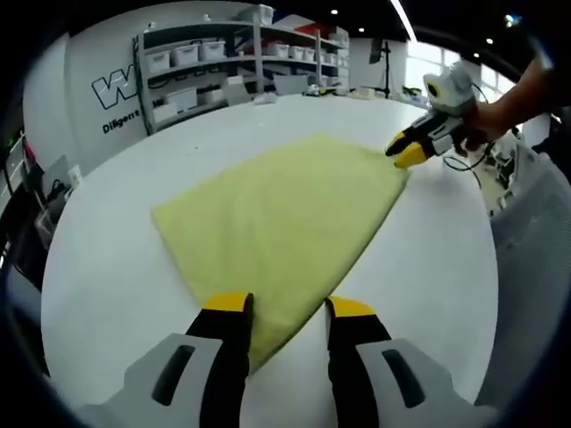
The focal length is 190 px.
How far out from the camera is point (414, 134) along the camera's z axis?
23.9 centimetres

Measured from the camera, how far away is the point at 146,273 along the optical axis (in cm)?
14.1

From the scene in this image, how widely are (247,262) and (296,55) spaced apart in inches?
134.71

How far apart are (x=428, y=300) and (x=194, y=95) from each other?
2.573 meters

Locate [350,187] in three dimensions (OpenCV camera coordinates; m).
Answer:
(0.077, -0.033, 0.231)

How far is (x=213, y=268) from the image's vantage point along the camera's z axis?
14.7 cm

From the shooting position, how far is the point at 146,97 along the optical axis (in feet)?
4.702

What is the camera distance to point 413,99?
2407 millimetres

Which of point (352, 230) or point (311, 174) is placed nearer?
point (352, 230)

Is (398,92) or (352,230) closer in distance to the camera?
(352,230)

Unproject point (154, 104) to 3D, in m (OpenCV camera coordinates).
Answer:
(-1.713, -1.387, 1.657)

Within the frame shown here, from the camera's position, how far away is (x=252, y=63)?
236.8cm

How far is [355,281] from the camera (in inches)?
5.30

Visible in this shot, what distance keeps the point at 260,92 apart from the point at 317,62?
1.551 metres

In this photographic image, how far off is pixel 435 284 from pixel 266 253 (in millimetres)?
154

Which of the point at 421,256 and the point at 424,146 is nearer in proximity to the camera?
the point at 421,256

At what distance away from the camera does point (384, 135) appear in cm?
41.5
